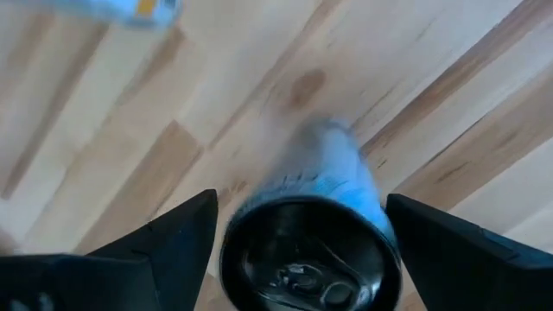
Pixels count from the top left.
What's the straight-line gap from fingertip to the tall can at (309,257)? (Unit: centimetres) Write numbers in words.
two centimetres

